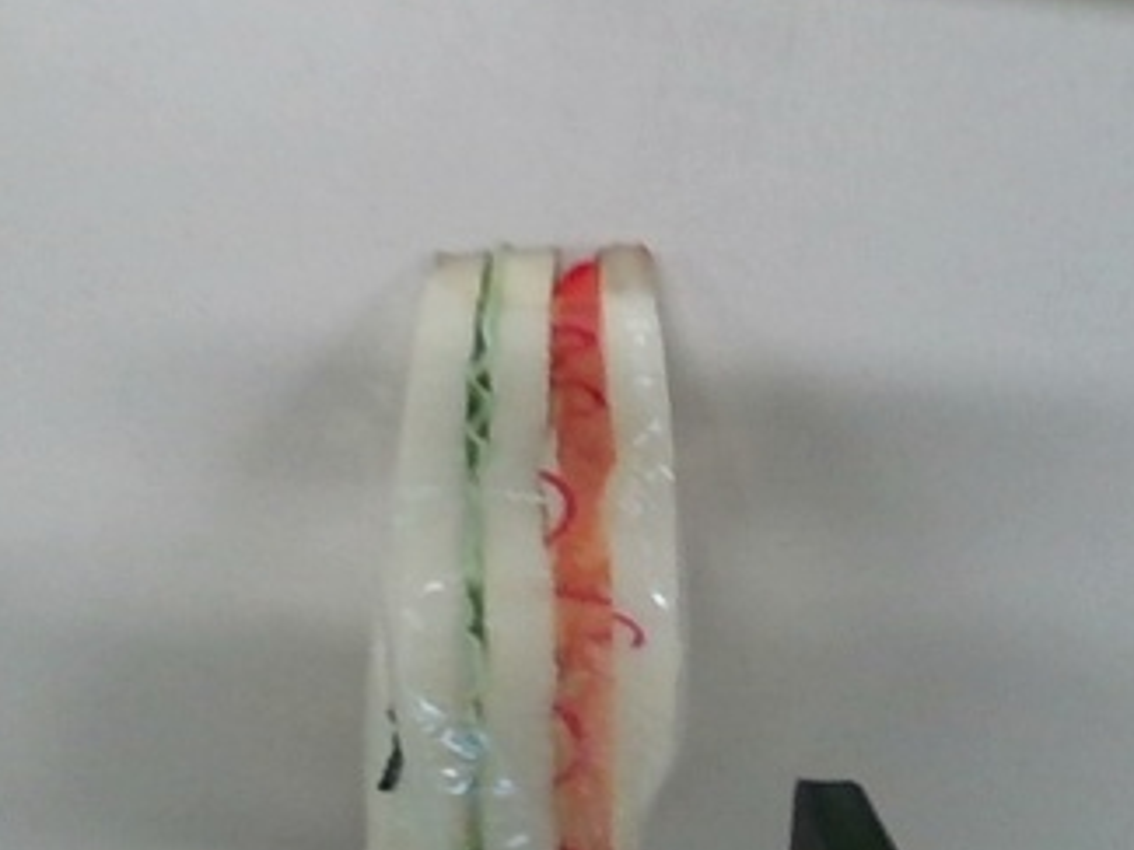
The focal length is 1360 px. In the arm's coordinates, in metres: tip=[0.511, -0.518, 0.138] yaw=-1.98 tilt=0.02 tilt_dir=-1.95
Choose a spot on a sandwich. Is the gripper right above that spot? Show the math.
Sandwich: at (526, 680)
Where the gripper would land: (424, 581)
Gap right in the image ≈ 0.018 m
Gap up in the image ≈ -0.016 m
Image right, in the arm's axes = (cos(yaw), sin(yaw)) = (cos(-1.98), sin(-1.98)) = (-0.398, -0.917)
Image up, in the arm's axes = (-sin(yaw), cos(yaw)) = (0.917, -0.398)
Move = gap right * image right + gap up * image up = 0.018 * (-0.398, -0.917) + (-0.016) * (0.917, -0.398) = (-0.022, -0.010) m
Goal = tip + move = (0.511, -0.518) + (-0.022, -0.010) = (0.489, -0.528) m
Length of the move = sqrt((-0.022)^2 + (-0.010)^2) = 0.024 m
Lined up (within 0.02 m)? 0.024 >= 0.02, so no
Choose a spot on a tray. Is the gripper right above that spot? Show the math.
Tray: at (8, 313)
Where the gripper would land: (424, 581)
Gap right in the image ≈ -0.088 m
Gap up in the image ≈ 0.042 m
Image right, in the arm's axes = (cos(yaw), sin(yaw)) = (cos(-1.98), sin(-1.98)) = (-0.398, -0.917)
Image up, in the arm's axes = (-sin(yaw), cos(yaw)) = (0.917, -0.398)
Move = gap right * image right + gap up * image up = -0.088 * (-0.398, -0.917) + 0.042 * (0.917, -0.398) = (0.074, 0.064) m
Goal = tip + move = (0.511, -0.518) + (0.074, 0.064) = (0.585, -0.454) m
Length of the move = sqrt(0.074^2 + 0.064^2) = 0.098 m
Lined up (within 0.02 m)? 0.098 >= 0.02, so no
